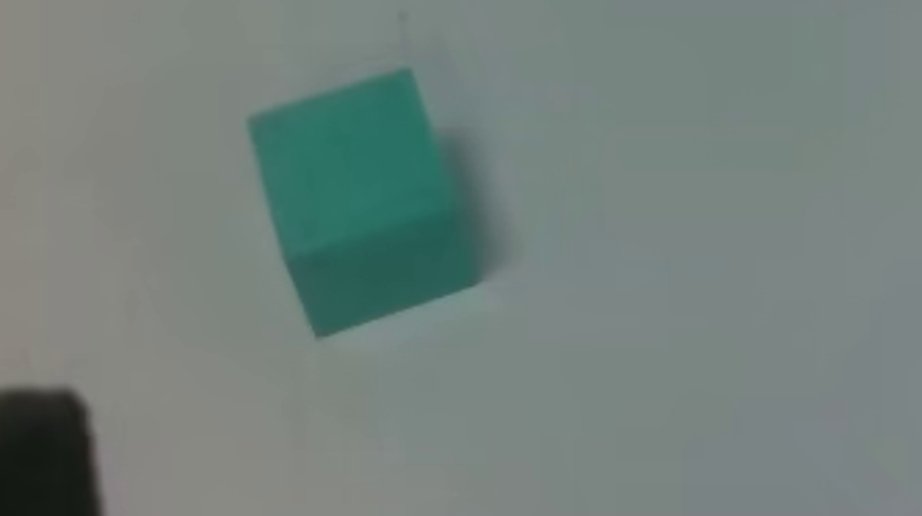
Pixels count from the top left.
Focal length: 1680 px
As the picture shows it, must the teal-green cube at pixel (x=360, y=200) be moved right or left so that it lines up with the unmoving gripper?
right
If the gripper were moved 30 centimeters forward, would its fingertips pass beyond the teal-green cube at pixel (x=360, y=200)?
yes
